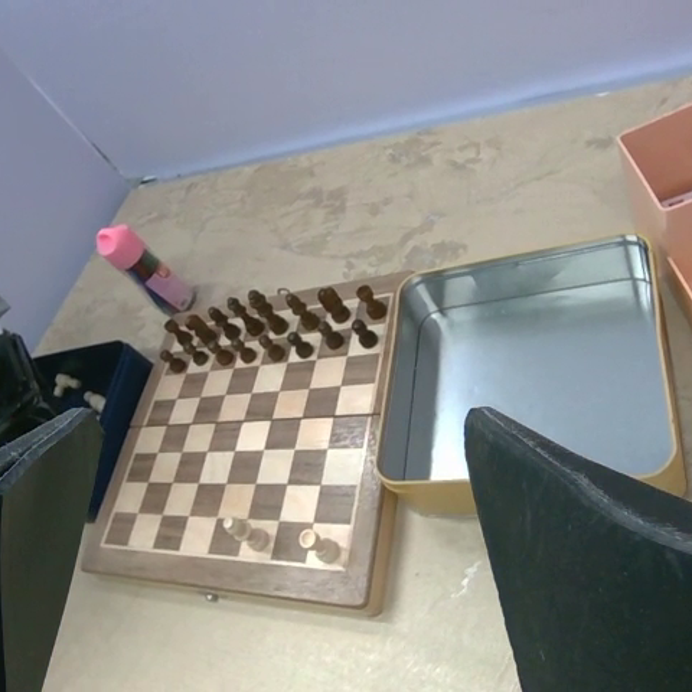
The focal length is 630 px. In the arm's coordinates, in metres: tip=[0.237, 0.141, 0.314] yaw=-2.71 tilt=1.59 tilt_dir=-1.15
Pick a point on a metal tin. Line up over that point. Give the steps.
Metal tin: pixel (528, 330)
Where the gripper would land: (564, 681)
Error right in the image ~ 0.040 m, after correcting for the viewing angle (in raw pixels, the point is left of the landing spot)
Error up in the image ~ 0.242 m
Image right, in the arm's axes = (cos(yaw), sin(yaw)) = (cos(-2.71), sin(-2.71)) = (-0.908, -0.418)
Image up, in the arm's axes = (-sin(yaw), cos(yaw)) = (0.418, -0.908)
Move = error right * image right + error up * image up = 0.040 * (-0.908, -0.418) + 0.242 * (0.418, -0.908) = (0.065, -0.236) m
Goal = tip + move = (0.237, 0.141) + (0.065, -0.236) = (0.302, -0.095) m
Distance to move = sqrt(0.065**2 + (-0.236)**2) = 0.245 m
Lined up already (within 0.02 m)? 0.245 >= 0.02, so no
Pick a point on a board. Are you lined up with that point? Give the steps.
Board: pixel (251, 438)
Where the gripper would land: (564, 681)
Error right in the image ~ -0.198 m
Error up in the image ~ 0.208 m
Image right, in the arm's axes = (cos(yaw), sin(yaw)) = (cos(-2.71), sin(-2.71)) = (-0.908, -0.418)
Image up, in the arm's axes = (-sin(yaw), cos(yaw)) = (0.418, -0.908)
Move = error right * image right + error up * image up = -0.198 * (-0.908, -0.418) + 0.208 * (0.418, -0.908) = (0.267, -0.106) m
Goal = tip + move = (0.237, 0.141) + (0.267, -0.106) = (0.504, 0.035) m
Distance to move = sqrt(0.267**2 + (-0.106)**2) = 0.287 m
Lined up (within 0.02 m)? 0.287 >= 0.02, so no
